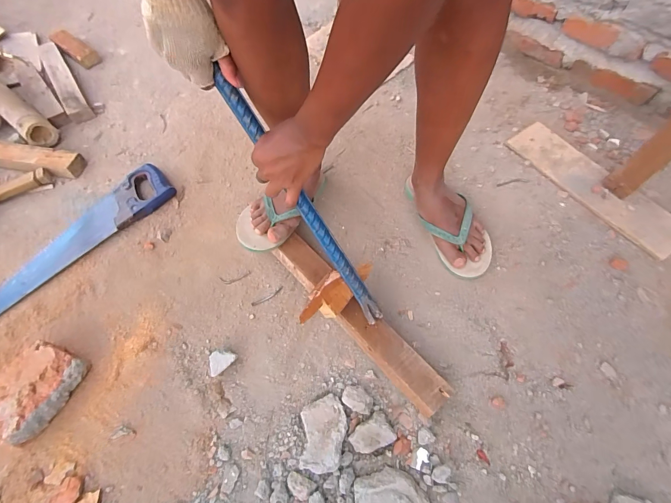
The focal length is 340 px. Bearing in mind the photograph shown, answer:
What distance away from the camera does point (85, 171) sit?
34.31 inches

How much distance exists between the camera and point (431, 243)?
720mm

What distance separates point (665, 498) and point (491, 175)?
0.629m

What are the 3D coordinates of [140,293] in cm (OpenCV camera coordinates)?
(-40.8, 8.9, 70.9)

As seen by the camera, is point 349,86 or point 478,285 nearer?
point 349,86

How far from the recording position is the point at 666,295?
64.1cm

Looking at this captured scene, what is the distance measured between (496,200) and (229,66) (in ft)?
2.001

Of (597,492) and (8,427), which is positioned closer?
(597,492)

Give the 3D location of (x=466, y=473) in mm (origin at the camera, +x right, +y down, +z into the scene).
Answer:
(198, 336, 511)

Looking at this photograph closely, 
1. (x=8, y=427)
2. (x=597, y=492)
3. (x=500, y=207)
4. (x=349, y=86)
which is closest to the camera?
(x=349, y=86)

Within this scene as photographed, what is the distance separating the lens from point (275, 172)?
497 mm

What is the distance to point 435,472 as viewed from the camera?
50.9 centimetres

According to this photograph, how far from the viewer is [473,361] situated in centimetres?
59.6

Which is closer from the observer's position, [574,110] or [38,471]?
[38,471]

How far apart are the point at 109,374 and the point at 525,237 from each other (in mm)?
861

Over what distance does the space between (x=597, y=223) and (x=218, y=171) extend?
0.874m

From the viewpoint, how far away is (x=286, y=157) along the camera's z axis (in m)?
0.484

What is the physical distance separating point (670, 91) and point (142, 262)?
129.5 cm

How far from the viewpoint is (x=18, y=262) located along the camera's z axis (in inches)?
29.44

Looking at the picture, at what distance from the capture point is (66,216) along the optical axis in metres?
0.809

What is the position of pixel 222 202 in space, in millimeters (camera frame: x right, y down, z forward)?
(-272, -119, 817)

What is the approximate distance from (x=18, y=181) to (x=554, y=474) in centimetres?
129.7

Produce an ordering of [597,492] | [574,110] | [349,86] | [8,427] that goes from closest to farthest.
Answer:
[349,86] < [597,492] < [8,427] < [574,110]
